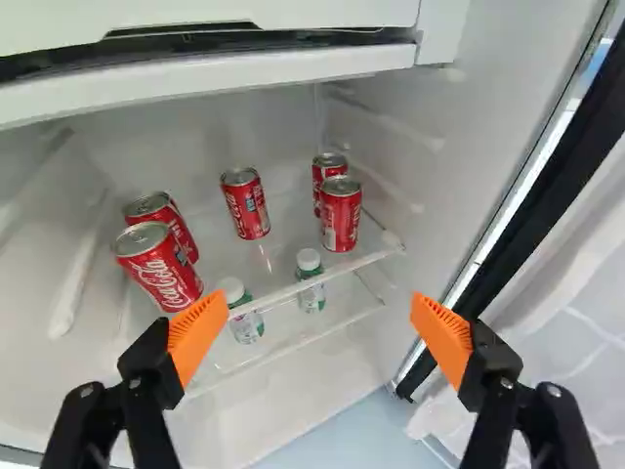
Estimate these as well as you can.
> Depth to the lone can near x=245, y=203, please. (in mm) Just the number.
339
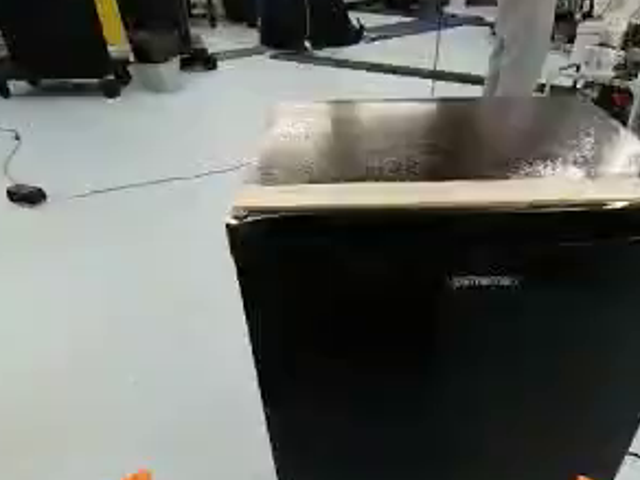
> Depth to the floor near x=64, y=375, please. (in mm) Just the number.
1552
